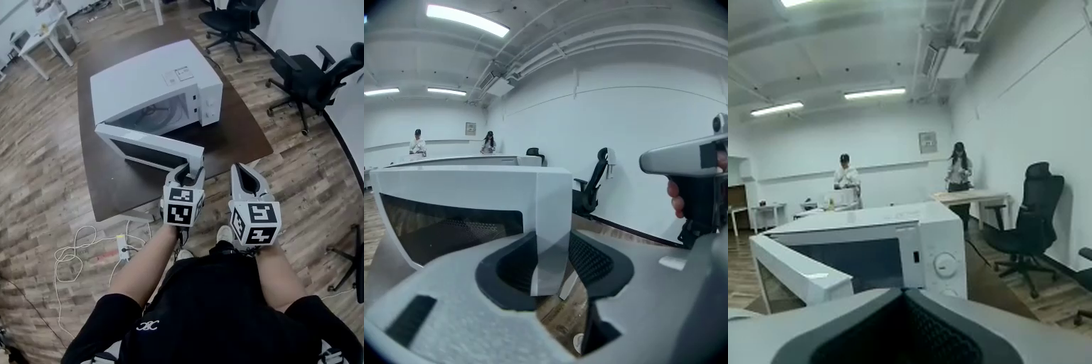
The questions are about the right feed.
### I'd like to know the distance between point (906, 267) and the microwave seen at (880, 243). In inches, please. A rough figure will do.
Best guess: 3 in.

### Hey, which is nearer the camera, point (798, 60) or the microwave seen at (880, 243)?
The microwave seen at (880, 243).

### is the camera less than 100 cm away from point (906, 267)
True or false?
True

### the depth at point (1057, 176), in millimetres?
It's about 1724 mm away.

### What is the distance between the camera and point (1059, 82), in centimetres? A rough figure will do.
165 cm.

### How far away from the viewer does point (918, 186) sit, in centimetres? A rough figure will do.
542 cm, roughly.

